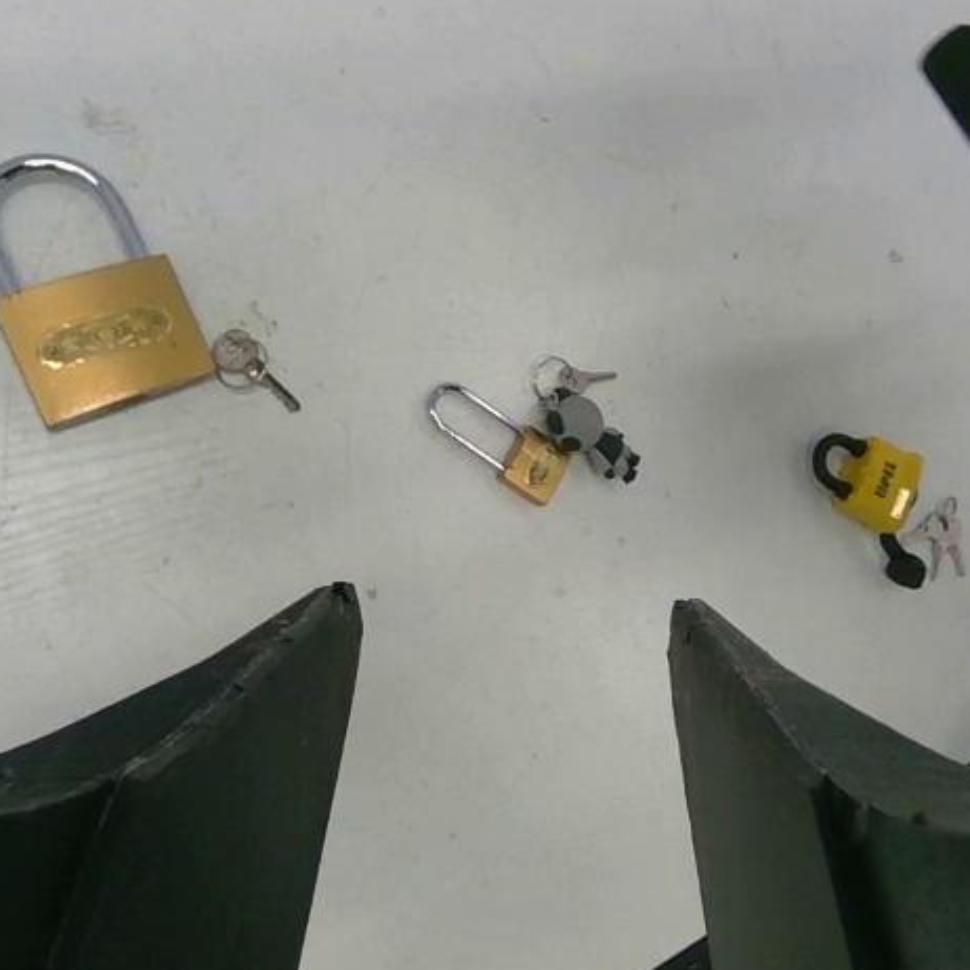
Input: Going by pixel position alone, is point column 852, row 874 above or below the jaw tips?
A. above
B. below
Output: B
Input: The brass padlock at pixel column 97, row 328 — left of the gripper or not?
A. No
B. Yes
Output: B
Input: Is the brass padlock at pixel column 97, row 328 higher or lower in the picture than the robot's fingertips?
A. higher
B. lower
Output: A
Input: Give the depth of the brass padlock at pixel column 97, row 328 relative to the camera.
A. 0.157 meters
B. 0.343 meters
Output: B
